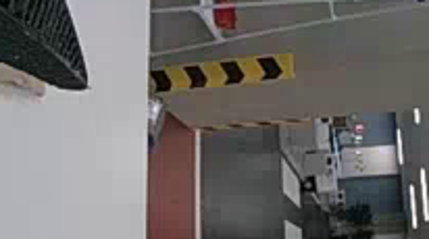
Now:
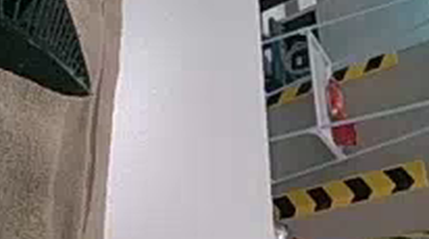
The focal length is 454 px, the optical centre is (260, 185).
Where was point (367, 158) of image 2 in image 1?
[243, 44]
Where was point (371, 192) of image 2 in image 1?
[243, 77]
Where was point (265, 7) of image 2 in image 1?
out of view
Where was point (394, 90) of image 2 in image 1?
out of view
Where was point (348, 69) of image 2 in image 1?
out of view
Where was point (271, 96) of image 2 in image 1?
out of view
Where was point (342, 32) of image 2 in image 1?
out of view
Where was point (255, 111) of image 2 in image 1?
out of view
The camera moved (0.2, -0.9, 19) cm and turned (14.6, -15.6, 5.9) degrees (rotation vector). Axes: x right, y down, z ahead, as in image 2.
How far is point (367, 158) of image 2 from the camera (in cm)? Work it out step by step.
Match in image 1: (243, 44)
Lens distortion: small
Without the rotation = (243, 44) rotated by (-14.6, 15.6, -5.9) degrees = (359, 159)
Parallax in x = 359 − 367 = -8 px, too small to triangulate
Estimated depth ≈ 210.0 cm
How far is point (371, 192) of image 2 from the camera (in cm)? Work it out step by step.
Match in image 1: (243, 77)
Lens distortion: small
Without the rotation = (243, 77) rotated by (-14.6, 15.6, -5.9) degrees = (363, 190)
Parallax in x = 363 − 371 = -8 px, too small to triangulate
Estimated depth ≈ 206.1 cm
